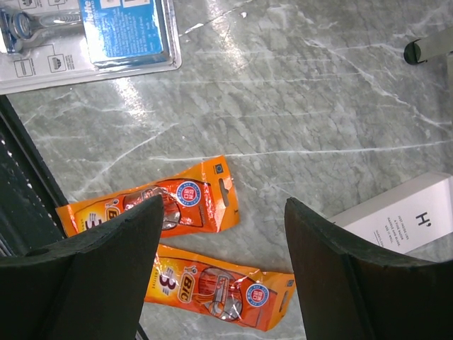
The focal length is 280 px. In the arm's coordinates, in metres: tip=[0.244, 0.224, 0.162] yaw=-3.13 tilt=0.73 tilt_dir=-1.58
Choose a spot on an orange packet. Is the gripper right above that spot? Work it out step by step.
Orange packet: pixel (248, 297)
Where the gripper would land: (225, 167)
Gap right in the picture ≈ 0.023 m
Gap up in the picture ≈ -0.142 m
Picture right, in the arm's axes = (cos(yaw), sin(yaw)) = (cos(-3.13), sin(-3.13)) = (-1.000, -0.012)
Picture up, in the arm's axes = (-sin(yaw), cos(yaw)) = (0.012, -1.000)
Move = gap right * picture right + gap up * picture up = 0.023 * (-1.000, -0.012) + (-0.142) * (0.012, -1.000) = (-0.025, 0.142) m
Target = tip + move = (0.244, 0.224) + (-0.025, 0.142) = (0.219, 0.366) m
Distance to move = sqrt((-0.025)^2 + 0.142^2) = 0.144 m
Lined up (within 0.02 m)? 0.144 >= 0.02, so no
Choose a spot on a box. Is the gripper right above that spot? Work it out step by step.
Box: pixel (411, 215)
Where the gripper would land: (225, 167)
Gap right in the picture ≈ 0.187 m
Gap up in the picture ≈ -0.048 m
Picture right, in the arm's axes = (cos(yaw), sin(yaw)) = (cos(-3.13), sin(-3.13)) = (-1.000, -0.012)
Picture up, in the arm's axes = (-sin(yaw), cos(yaw)) = (0.012, -1.000)
Move = gap right * picture right + gap up * picture up = 0.187 * (-1.000, -0.012) + (-0.048) * (0.012, -1.000) = (-0.188, 0.046) m
Target = tip + move = (0.244, 0.224) + (-0.188, 0.046) = (0.056, 0.270) m
Distance to move = sqrt((-0.188)^2 + 0.046^2) = 0.194 m
Lined up (within 0.02 m)? 0.194 >= 0.02, so no
